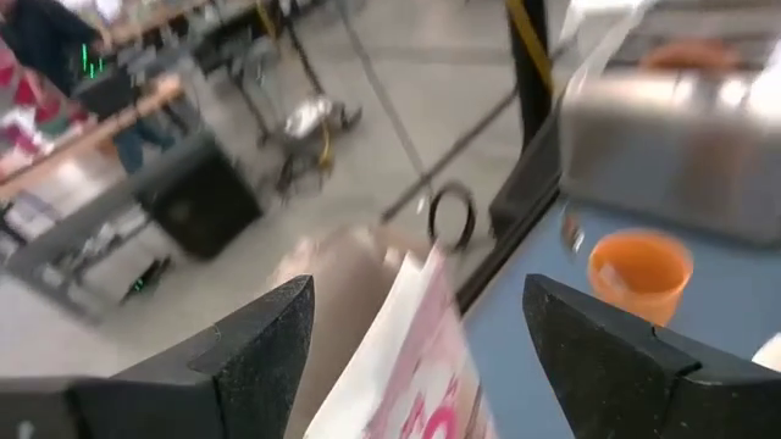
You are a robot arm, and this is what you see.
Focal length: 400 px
Under 30 cm from my fingertips to the orange cup at pixel (641, 264)?
no
